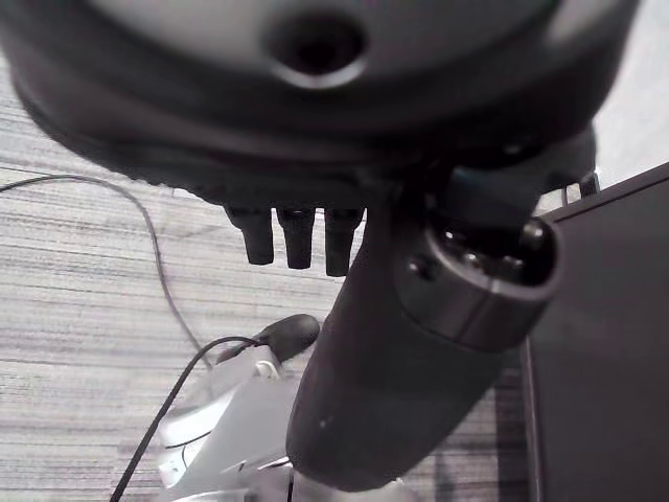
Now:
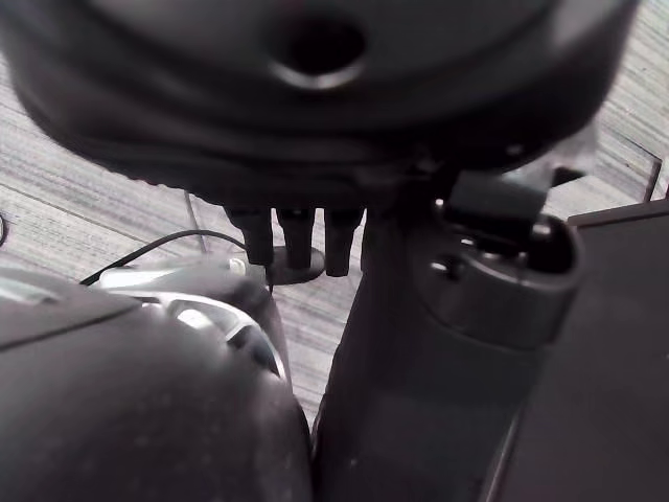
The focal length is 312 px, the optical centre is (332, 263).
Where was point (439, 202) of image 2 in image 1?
on the gripper
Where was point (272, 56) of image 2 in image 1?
on the gripper
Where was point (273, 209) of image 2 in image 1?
on the gripper
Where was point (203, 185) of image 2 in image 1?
on the gripper
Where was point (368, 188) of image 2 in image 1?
on the gripper
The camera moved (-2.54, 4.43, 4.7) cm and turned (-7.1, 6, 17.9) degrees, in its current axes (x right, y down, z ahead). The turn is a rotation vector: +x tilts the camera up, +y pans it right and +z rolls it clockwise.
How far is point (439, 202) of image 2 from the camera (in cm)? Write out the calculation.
Match in image 1: it moves with the camera, so can't triangulate
Estimated depth ≈ 7.3 cm
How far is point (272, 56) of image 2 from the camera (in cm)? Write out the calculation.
Match in image 1: it moves with the camera, so can't triangulate
Estimated depth ≈ 4.0 cm
